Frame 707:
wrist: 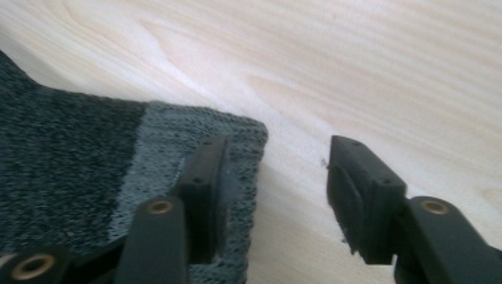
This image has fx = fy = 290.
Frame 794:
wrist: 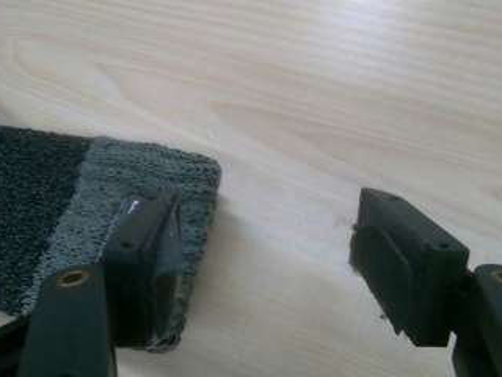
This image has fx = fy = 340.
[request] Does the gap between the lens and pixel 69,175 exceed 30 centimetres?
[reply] No.
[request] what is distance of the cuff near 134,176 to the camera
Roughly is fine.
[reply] 15 centimetres.
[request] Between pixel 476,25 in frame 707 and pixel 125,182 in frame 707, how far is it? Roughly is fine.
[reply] 23 centimetres.
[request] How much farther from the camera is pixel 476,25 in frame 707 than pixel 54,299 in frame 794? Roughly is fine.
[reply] 11 centimetres.
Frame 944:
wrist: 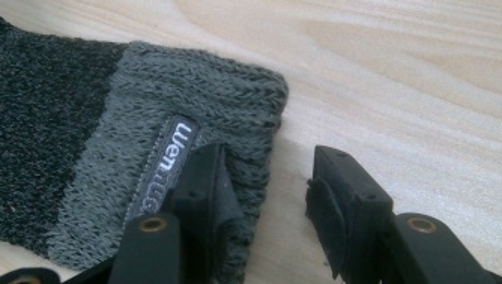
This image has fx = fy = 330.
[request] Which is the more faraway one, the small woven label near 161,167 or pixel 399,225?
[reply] The small woven label near 161,167.
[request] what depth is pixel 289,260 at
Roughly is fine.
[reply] 12 centimetres.
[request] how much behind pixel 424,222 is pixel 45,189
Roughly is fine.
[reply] 4 centimetres.
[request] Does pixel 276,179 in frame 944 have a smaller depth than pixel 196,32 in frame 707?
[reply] Yes.
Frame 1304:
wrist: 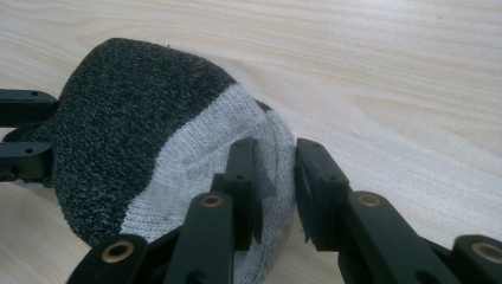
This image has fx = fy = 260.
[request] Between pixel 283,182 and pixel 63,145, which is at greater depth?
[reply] Pixel 63,145.
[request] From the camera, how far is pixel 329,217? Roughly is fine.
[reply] 8 centimetres.
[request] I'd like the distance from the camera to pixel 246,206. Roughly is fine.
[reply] 7 centimetres.
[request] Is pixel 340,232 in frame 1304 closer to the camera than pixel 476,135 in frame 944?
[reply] Yes.
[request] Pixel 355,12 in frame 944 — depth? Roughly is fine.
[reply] 14 centimetres.
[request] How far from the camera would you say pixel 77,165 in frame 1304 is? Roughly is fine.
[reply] 12 centimetres.
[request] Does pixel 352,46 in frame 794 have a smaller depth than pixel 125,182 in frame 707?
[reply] No.
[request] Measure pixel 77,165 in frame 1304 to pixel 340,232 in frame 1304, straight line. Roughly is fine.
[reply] 12 centimetres.
